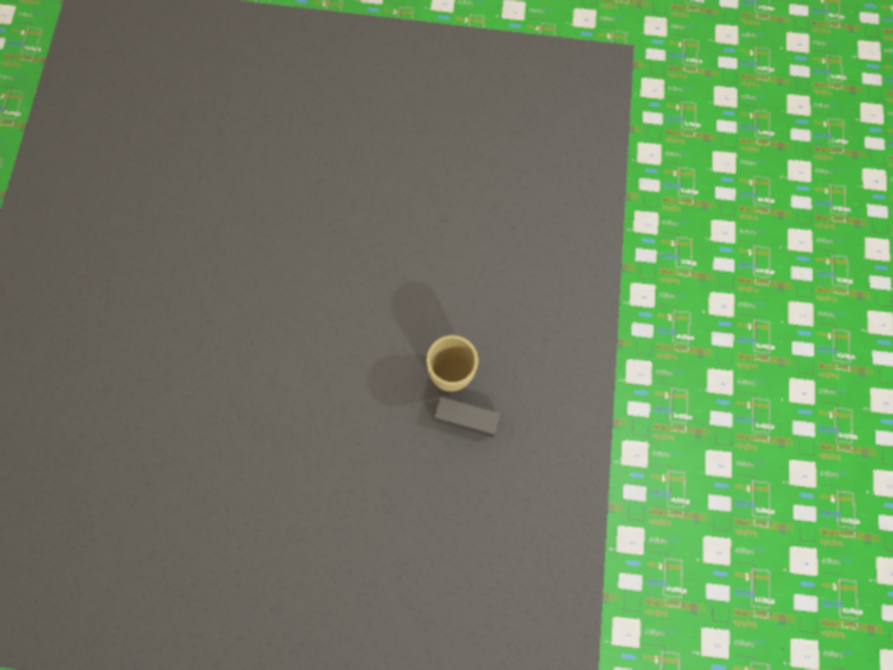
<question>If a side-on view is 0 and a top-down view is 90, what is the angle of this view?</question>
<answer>74°.</answer>
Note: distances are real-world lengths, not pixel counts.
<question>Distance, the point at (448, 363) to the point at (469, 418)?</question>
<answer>8 cm.</answer>
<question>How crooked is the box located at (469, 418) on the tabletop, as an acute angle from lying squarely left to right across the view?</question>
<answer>16°.</answer>
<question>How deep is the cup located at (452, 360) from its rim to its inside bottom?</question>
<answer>7 cm.</answer>
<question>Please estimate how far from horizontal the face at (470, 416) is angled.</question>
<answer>0°.</answer>
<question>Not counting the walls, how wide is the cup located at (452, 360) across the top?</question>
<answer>5 cm.</answer>
